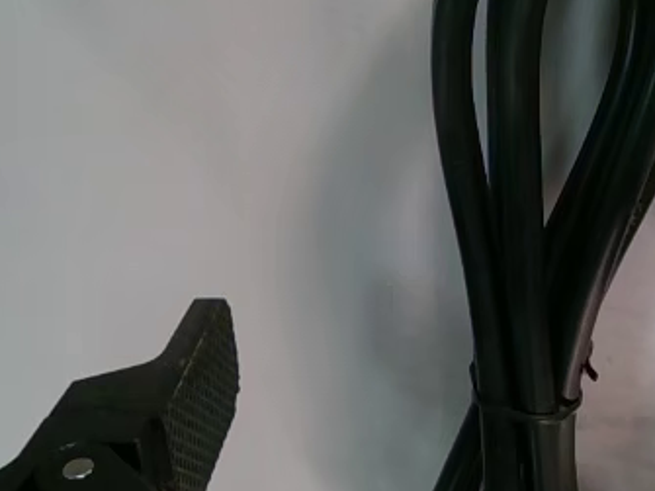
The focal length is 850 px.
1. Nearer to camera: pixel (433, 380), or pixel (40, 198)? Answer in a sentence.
Between pixel (40, 198) and pixel (433, 380), the nearer to the camera turns out to be pixel (433, 380).
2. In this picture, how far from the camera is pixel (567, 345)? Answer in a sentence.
Relative to the camera, pixel (567, 345) sits at a depth of 14.6 cm.
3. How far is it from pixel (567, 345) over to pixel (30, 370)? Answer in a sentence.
Pixel (30, 370) lies at a distance from pixel (567, 345) of about 16.0 cm.
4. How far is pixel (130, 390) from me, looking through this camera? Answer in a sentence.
The distance between the lens and pixel (130, 390) is 13.2 cm.
